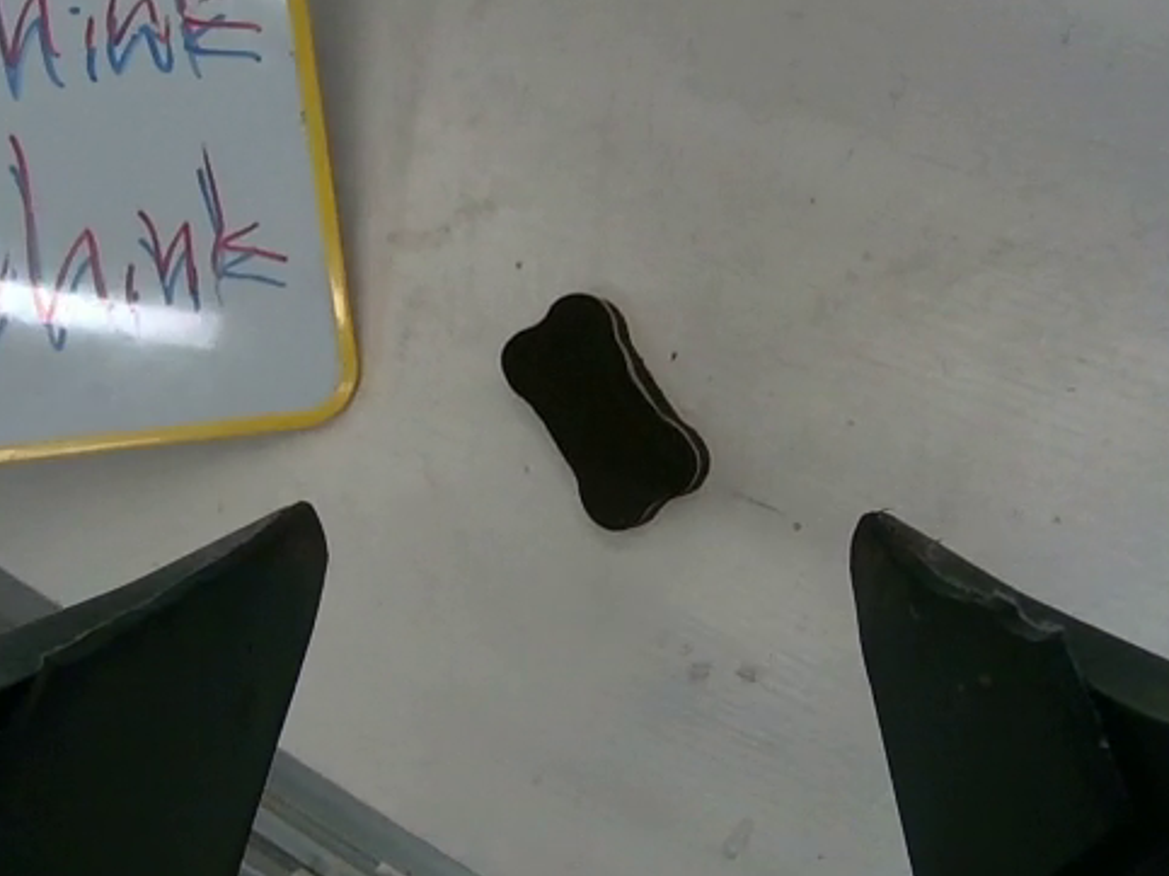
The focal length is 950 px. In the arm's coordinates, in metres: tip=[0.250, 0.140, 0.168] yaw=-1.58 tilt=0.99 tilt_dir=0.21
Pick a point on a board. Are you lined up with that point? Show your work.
Board: pixel (100, 260)
Spot straight below the gripper: (757, 512)
Error right in the image: about -0.216 m
Error up in the image: about 0.082 m
Image right, in the arm's axes = (cos(yaw), sin(yaw)) = (cos(-1.58), sin(-1.58)) = (-0.009, -1.000)
Image up, in the arm's axes = (-sin(yaw), cos(yaw)) = (1.000, -0.009)
Move = error right * image right + error up * image up = -0.216 * (-0.009, -1.000) + 0.082 * (1.000, -0.009) = (0.084, 0.215) m
New position = tip + move = (0.250, 0.140) + (0.084, 0.215) = (0.334, 0.355) m
Length of the move = sqrt(0.084^2 + 0.215^2) = 0.231 m
Lined up (within 0.02 m)? 0.231 >= 0.02, so no
